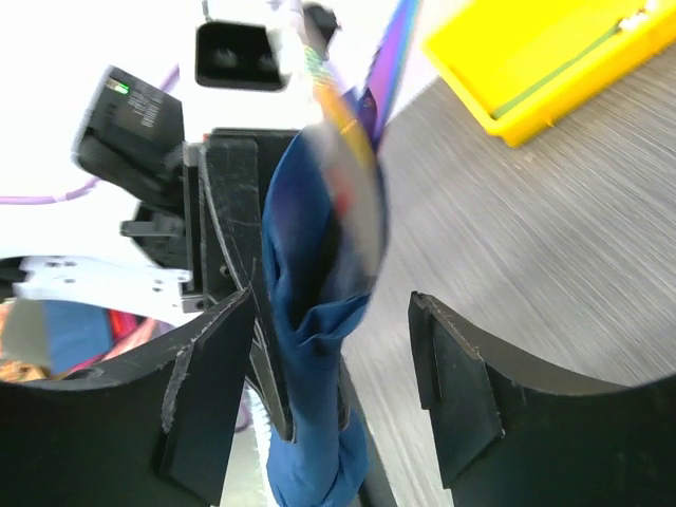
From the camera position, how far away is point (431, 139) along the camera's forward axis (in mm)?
611

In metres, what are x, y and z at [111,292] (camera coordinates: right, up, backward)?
(-0.248, -0.042, -0.446)

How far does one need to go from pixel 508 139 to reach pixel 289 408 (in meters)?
0.450

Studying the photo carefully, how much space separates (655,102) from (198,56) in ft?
1.576

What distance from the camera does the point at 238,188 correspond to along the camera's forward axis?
17.4 centimetres

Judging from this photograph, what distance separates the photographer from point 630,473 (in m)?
0.045

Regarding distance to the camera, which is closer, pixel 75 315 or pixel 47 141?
pixel 47 141

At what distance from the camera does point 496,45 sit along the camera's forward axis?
1.987 feet

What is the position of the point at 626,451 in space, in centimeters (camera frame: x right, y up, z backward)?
(3.1, -2.2, -4.5)

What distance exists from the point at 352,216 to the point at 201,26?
11.3 cm

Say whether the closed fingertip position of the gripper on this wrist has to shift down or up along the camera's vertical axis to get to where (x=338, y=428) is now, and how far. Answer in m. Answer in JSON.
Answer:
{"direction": "down", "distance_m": 0.058}

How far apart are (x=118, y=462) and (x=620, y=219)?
47.1cm

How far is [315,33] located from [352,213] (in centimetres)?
9.1

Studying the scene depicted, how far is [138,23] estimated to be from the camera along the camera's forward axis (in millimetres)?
538

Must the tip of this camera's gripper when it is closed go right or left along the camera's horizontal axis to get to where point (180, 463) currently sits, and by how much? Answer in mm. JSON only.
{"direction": "left", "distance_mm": 30}

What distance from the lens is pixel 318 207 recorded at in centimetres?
12.2

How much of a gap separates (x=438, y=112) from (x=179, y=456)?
0.627 meters

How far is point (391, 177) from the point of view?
2.063 feet

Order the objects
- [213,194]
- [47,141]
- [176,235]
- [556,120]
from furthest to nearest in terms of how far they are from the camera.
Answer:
[47,141] → [556,120] → [176,235] → [213,194]

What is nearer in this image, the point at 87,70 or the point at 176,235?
the point at 176,235

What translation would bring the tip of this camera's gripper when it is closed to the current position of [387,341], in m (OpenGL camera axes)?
(0.062, -0.092, -0.365)

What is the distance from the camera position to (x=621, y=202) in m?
0.414

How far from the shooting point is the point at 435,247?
0.528 metres

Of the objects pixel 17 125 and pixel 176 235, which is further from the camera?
pixel 17 125

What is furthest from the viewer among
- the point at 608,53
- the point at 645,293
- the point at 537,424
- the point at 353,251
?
the point at 608,53

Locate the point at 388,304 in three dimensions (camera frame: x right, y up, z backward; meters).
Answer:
(0.063, -0.067, -0.536)

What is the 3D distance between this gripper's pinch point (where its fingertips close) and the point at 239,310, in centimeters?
3.4
